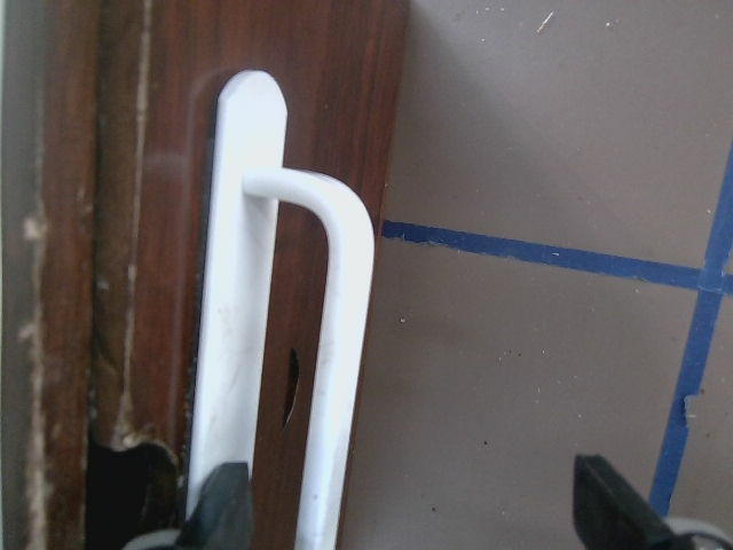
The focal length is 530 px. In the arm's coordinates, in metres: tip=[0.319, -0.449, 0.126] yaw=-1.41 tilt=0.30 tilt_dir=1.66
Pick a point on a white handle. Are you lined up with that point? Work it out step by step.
White handle: pixel (253, 180)
Going straight down, the gripper lands at: (465, 365)
Error right in the picture ~ -0.025 m
Error up in the picture ~ 0.084 m
Picture right, in the arm's axes = (cos(yaw), sin(yaw)) = (cos(-1.41), sin(-1.41)) = (0.160, -0.987)
Picture up, in the arm's axes = (-sin(yaw), cos(yaw)) = (0.987, 0.160)
Move = error right * picture right + error up * picture up = -0.025 * (0.160, -0.987) + 0.084 * (0.987, 0.160) = (0.079, 0.038) m
New position = tip + move = (0.319, -0.449) + (0.079, 0.038) = (0.398, -0.411) m
Length of the move = sqrt(0.079**2 + 0.038**2) = 0.088 m
Lined up (within 0.02 m)? 0.088 >= 0.02, so no
